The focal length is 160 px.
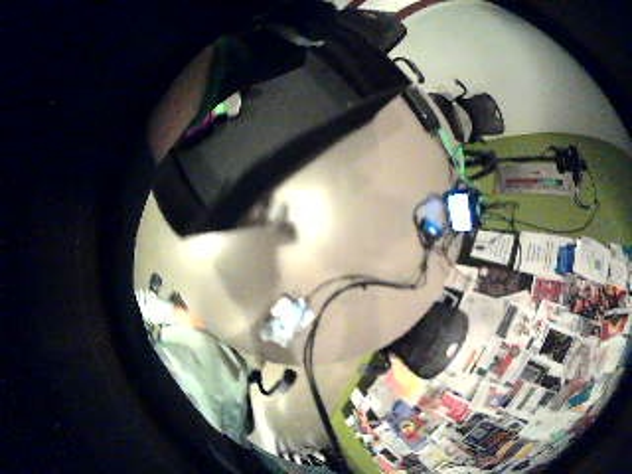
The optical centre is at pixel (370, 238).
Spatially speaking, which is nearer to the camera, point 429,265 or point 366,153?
point 366,153

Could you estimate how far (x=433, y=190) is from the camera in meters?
0.47

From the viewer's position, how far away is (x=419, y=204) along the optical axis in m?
0.43

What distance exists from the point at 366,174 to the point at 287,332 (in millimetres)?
360

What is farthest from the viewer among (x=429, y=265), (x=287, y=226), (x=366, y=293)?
(x=429, y=265)

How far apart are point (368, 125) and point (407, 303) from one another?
49.5cm

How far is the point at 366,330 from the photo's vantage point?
0.38m

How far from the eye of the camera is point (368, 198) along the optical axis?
337 millimetres

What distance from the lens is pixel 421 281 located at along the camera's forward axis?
19.69 inches

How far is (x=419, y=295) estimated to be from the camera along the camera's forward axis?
0.50 m

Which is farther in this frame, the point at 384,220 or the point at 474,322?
the point at 474,322

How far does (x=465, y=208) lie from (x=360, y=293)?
39.7 cm

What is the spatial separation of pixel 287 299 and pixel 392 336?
354 millimetres

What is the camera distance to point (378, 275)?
38.1 cm

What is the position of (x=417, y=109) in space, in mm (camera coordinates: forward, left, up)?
(365, -140, 384)

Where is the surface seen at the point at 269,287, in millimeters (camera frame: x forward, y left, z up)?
(243, 179, -86)

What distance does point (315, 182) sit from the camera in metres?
0.27

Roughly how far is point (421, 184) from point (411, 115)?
0.22 metres

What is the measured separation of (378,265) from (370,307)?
0.10 metres

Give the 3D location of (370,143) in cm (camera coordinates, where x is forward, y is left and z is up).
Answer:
(31.7, 0.1, 21.1)

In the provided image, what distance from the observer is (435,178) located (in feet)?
1.53

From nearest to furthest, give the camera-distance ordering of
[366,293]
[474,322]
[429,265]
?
[366,293], [429,265], [474,322]

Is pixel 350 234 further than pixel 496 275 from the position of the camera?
No
